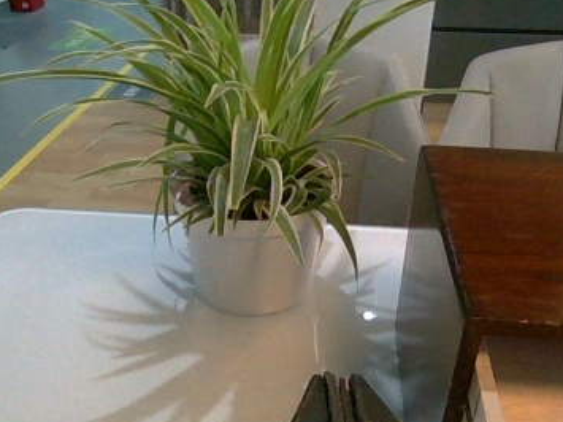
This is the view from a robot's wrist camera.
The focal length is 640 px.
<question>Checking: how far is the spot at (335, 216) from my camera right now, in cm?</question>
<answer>63.0 centimeters</answer>
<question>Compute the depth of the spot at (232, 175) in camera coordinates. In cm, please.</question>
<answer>52.0 centimeters</answer>
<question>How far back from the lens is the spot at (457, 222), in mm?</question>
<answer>455 millimeters</answer>
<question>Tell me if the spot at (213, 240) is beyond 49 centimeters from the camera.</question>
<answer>yes</answer>
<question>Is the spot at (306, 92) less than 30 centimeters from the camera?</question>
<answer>no</answer>
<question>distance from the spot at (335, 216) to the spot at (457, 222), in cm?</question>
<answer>18.9 centimeters</answer>
